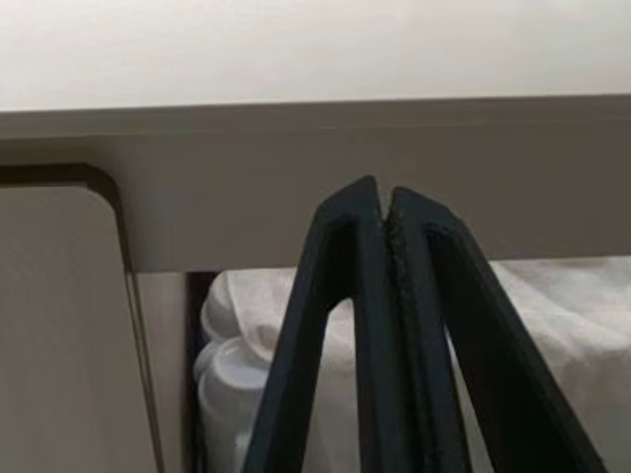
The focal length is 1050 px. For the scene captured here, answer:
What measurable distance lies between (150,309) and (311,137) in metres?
0.159

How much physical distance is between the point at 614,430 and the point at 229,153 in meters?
0.451

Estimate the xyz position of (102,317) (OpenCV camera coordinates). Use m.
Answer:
(-0.105, 0.040, 0.512)

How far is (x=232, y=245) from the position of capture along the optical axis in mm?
501

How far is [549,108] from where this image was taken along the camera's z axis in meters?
0.455

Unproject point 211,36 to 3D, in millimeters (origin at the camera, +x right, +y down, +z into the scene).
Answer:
(-49, -92, 485)

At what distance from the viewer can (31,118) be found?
0.439 m

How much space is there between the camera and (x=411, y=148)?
46.6 cm

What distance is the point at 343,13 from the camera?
19.71 inches

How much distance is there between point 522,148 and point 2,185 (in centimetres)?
23.0

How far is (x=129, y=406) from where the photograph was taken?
1.838 feet

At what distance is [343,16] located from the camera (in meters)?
0.498

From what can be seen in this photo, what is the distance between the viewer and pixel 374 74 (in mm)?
461

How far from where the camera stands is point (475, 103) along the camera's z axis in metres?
0.451

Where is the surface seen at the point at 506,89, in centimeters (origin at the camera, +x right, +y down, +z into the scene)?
(8.2, -6.3, 45.5)

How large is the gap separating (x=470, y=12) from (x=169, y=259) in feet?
0.611

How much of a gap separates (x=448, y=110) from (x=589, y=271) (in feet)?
1.272
